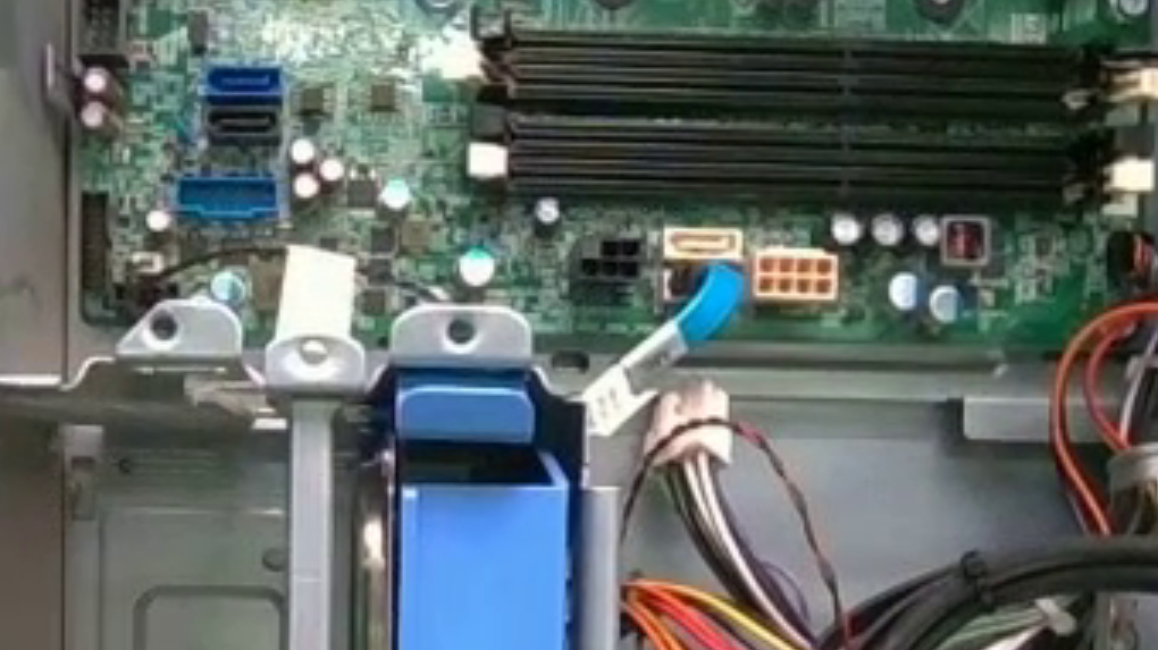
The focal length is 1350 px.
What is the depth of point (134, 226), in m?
0.305
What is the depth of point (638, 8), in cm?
30.7
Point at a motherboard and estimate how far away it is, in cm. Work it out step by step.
Pixel: (550, 1)
Opposite edges: (80, 18), (1149, 18)
Size in pixels = 1149 - 80 = 1069 px
Real size ≈ 24.5 cm
Distance from the camera = focal length × real size / size in pixels = 1350 × 24.5 / 1069 = 30.9 cm
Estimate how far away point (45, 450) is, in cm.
29.9
